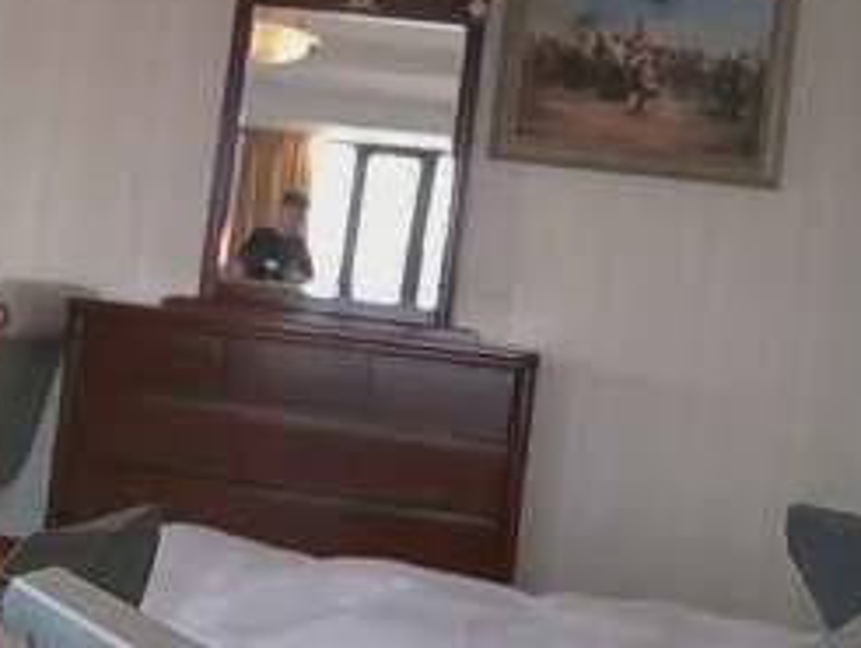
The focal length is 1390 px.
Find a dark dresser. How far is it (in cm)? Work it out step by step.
Position in the image: (330, 436)
Endpoints: (64, 402), (522, 460)
Size in pixels = sqrt((522 - 64)^2 + (460 - 402)^2) = 462 px
Real size: about 110.5 cm
Distance = focal length * real size / size in pixels = 1390 * 110.5 / 462 = 332.5 cm
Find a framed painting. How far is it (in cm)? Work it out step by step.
Position in the image: (649, 68)
Endpoints: (503, 52), (788, 79)
Size in pixels = sqrt((788 - 503)^2 + (79 - 52)^2) = 286 px
Real size: about 77.2 cm
Distance = focal length * real size / size in pixels = 1390 * 77.2 / 286 = 375.2 cm
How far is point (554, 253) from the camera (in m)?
3.727
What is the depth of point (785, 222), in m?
3.696
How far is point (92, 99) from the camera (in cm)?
382.3
